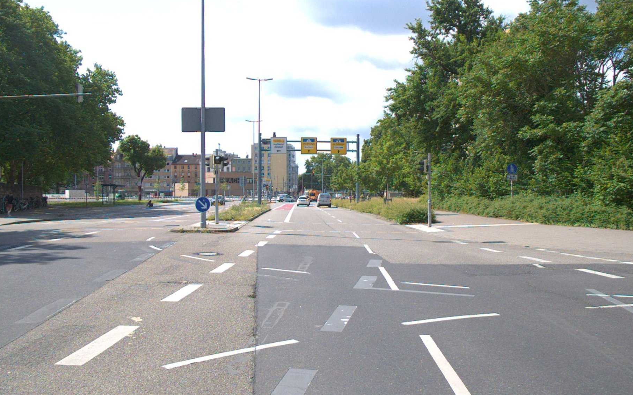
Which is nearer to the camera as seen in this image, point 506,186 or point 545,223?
point 545,223

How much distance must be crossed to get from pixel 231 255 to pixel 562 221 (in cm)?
1828

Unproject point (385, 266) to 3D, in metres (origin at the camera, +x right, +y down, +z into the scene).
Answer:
(1.45, 1.39, 11.89)

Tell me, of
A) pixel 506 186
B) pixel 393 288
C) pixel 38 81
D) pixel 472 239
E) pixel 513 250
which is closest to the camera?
pixel 393 288

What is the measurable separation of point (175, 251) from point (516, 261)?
8331 mm

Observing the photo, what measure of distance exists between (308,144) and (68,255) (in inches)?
1888

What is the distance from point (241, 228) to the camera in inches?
959

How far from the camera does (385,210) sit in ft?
117

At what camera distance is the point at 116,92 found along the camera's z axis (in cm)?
5587

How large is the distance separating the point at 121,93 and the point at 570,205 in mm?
44544

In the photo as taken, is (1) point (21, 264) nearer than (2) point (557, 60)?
Yes

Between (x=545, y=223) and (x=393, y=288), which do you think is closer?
(x=393, y=288)

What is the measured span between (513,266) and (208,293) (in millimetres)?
6779

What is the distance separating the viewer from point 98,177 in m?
66.2

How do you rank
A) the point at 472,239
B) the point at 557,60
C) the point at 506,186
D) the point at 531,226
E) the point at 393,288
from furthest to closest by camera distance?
the point at 506,186
the point at 557,60
the point at 531,226
the point at 472,239
the point at 393,288

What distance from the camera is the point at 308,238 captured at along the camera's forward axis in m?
19.6

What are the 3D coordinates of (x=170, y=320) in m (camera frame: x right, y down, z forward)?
(-1.75, 1.41, 6.77)

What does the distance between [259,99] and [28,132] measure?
71.6 ft

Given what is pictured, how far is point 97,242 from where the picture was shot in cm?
1761

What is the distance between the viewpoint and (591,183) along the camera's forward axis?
27046 millimetres

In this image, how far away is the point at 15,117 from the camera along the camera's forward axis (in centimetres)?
4277

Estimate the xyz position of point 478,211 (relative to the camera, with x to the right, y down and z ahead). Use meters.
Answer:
(10.76, 0.90, 37.60)

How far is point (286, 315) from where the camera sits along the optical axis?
276 inches
